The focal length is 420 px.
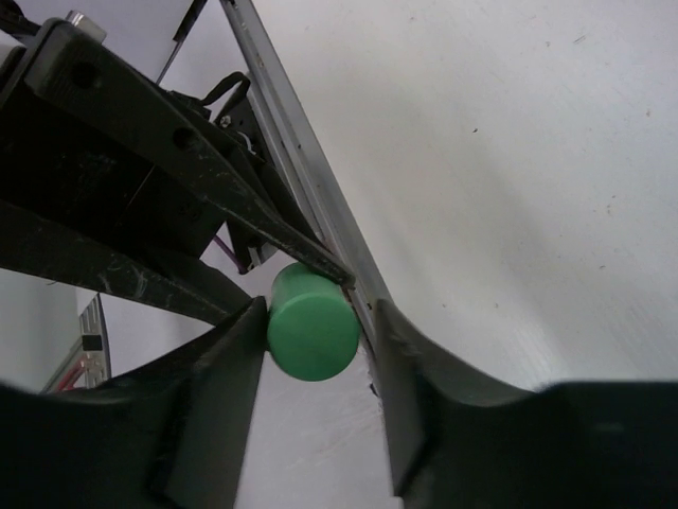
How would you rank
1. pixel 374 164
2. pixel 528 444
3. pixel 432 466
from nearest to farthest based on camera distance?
pixel 528 444 < pixel 432 466 < pixel 374 164

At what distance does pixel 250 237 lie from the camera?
0.463m

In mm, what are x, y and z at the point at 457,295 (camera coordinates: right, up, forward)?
(84, -24, 294)

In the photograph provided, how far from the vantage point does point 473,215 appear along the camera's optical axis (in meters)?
0.293

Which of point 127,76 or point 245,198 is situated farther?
point 245,198

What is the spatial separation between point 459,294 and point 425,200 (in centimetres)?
7.7

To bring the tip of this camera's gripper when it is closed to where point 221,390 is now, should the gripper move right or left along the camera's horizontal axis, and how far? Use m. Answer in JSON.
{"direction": "left", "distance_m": 0.020}

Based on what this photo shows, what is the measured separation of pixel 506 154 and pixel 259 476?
370mm

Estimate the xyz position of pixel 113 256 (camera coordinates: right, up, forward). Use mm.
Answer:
(-78, 2, 143)

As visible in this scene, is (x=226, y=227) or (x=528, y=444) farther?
(x=226, y=227)

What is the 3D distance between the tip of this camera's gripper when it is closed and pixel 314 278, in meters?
0.011

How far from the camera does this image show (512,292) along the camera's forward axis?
26.9 cm

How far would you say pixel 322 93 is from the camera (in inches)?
16.32

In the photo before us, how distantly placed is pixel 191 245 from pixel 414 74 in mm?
244

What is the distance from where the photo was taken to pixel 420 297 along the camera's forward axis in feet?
1.033

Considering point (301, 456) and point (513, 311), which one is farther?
point (301, 456)

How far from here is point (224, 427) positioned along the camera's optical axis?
95 mm

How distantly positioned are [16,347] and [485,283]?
983mm

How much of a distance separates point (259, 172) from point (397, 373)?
13.3 centimetres

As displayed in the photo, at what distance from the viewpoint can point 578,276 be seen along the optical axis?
0.801 feet

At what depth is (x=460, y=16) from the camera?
1.046 ft

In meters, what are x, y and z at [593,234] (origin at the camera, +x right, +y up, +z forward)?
(0.149, 0.015, 0.241)

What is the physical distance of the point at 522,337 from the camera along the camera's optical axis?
26.1 centimetres

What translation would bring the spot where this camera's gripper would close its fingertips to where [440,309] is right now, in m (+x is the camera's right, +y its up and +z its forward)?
(0.080, -0.019, 0.153)

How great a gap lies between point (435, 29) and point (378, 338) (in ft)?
0.966

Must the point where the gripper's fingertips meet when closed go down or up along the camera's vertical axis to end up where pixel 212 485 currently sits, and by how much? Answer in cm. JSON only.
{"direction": "down", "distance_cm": 3.1}

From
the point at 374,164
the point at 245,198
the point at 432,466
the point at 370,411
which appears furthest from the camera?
the point at 374,164
